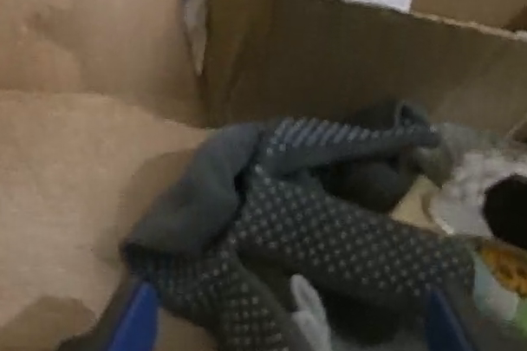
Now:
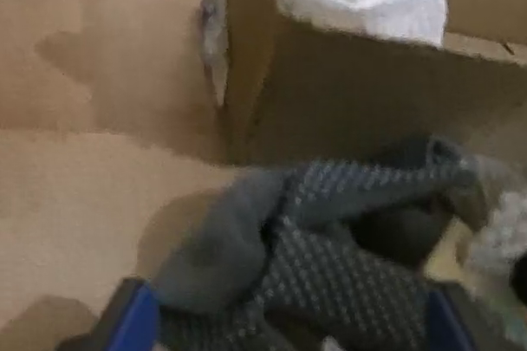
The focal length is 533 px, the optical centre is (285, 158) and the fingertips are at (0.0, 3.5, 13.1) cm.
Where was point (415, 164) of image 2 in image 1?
[383, 125]
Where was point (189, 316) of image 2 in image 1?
[165, 256]
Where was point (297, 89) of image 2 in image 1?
[270, 51]
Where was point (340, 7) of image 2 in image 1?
out of view
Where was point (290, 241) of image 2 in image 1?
[261, 187]
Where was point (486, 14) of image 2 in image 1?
out of view
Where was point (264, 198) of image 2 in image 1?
[238, 149]
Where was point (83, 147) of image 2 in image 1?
[69, 107]
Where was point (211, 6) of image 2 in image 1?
out of view
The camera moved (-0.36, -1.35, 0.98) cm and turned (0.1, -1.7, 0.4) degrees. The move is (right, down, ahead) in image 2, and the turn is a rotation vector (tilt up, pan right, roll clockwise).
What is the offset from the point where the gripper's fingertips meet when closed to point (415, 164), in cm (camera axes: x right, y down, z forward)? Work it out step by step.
In image 1: (383, 125)
Lens distortion: small
Corrected for the turn = (383, 125) rotated by (-0.1, 1.7, -0.4) degrees = (399, 125)
Shift in y = 125 - 164 = -39 px
Pixels from centre = 125 - 158 = -33 px
Depth = (focal length * move down - pixels from centre * move ahead) / shift = (533 * (-1.35) - (-33) * 0.98) / (-39) = (-719.55 - (-32.34)) / (-39) = -687.21 / (-39) = 17.6 cm
Right of the camera = (x - centre x) * depth / focal length = (415 - 285) * 17.6 / 533 = 4.3 cm
Down from the camera = (y - centre y) * depth / focal length = (164 - 158) * 17.6 / 533 = 0.2 cm
From the fingertips = (right, down, depth) - fingertips = (4.3, 0.2, 17.6) - (0.0, 3.5, 13.1) = (4.3, -3.3, 4.5) cm
Would the fingertips close on that exact spot? no
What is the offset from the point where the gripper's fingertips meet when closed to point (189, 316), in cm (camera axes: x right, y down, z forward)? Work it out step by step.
In image 1: (165, 256)
Lens distortion: small
Corrected for the turn = (165, 256) rotated by (-0.1, 1.7, -0.4) degrees = (182, 257)
Shift in y = 257 - 316 = -59 px
Pixels from centre = 257 - 158 = 99 px
Depth = (focal length * move down - pixels from centre * move ahead) / shift = (533 * (-1.35) - 99 * 0.98) / (-59) = (-719.55 - 97.02) / (-59) = -816.57 / (-59) = 13.8 cm
Right of the camera ≈ -2.6 cm
Down from the camera ≈ 4.3 cm
From the fingertips = (right, down, depth) - fingertips = (-2.6, 4.3, 13.8) - (0.0, 3.5, 13.1) = (-2.6, 0.8, 0.7) cm
Would the fingertips close on that exact spot? maybe
